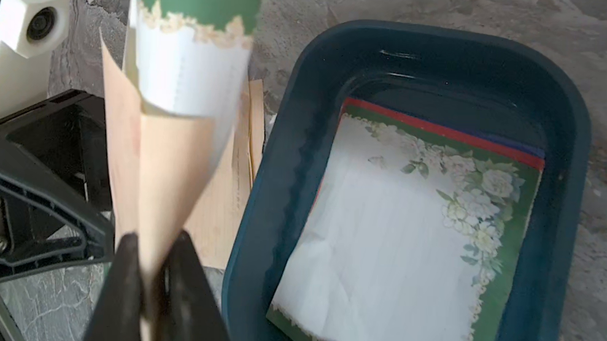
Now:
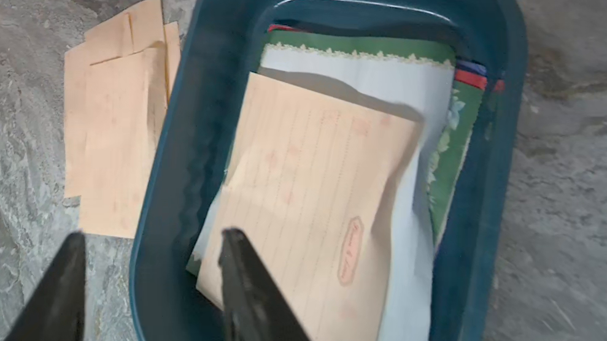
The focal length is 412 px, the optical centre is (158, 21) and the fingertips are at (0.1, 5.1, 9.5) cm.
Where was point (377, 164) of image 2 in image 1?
[450, 226]
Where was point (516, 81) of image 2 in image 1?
[581, 168]
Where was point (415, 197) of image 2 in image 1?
[483, 259]
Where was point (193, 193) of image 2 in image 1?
[279, 232]
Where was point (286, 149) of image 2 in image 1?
[367, 206]
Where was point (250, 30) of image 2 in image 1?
[335, 96]
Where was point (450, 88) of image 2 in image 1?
[511, 166]
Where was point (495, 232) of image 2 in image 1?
[561, 296]
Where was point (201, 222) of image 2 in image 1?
[282, 257]
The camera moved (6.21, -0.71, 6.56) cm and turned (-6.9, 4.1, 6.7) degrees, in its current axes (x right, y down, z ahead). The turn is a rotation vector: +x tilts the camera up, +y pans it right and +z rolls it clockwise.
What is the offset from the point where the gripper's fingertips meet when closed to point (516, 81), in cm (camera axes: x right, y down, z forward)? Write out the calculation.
Same point in image 1: (581, 168)
Lens distortion: small, but non-square pixels can throw off triangulation
Depth ≈ 16.3 cm
Right of the camera ≈ 14.2 cm
Down from the camera ≈ 2.2 cm
Offset = (right, down, depth) − fingertips = (14.2, 2.2, 16.3) − (0.1, 5.1, 9.5) = (14.1, -2.9, 6.8) cm
Between the fingers? no
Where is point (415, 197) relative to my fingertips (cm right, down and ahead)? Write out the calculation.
Same point in image 1: (483, 259)
Lens distortion: small, but non-square pixels can throw off triangulation
Depth ≈ 21.9 cm
Right of the camera ≈ 13.8 cm
Down from the camera ≈ 8.8 cm
Offset = (right, down, depth) − fingertips = (13.8, 8.8, 21.9) − (0.1, 5.1, 9.5) = (13.7, 3.7, 12.4) cm
Between the fingers? no
